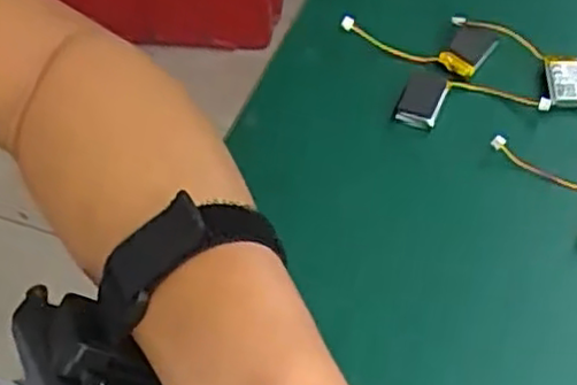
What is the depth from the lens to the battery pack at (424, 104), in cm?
37.7
